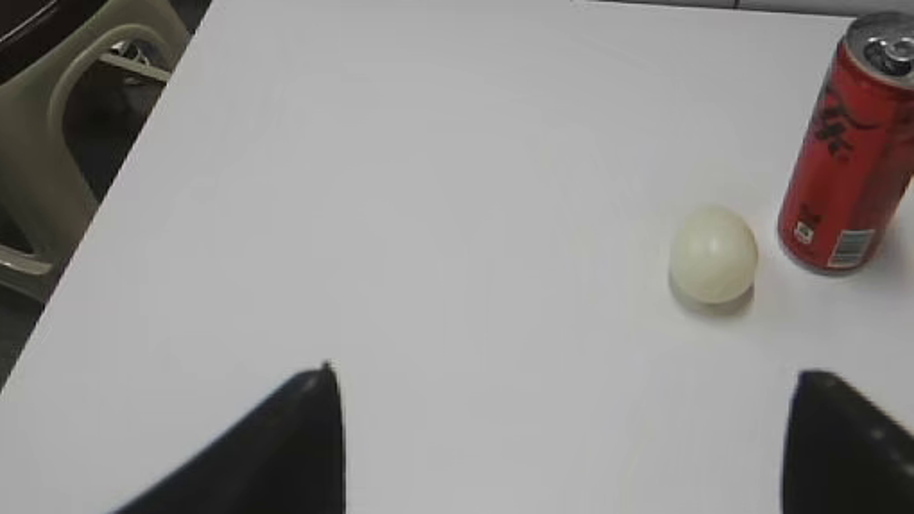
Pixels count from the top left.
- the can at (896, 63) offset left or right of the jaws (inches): right: 6.1
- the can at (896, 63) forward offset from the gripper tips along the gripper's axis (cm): 29.5
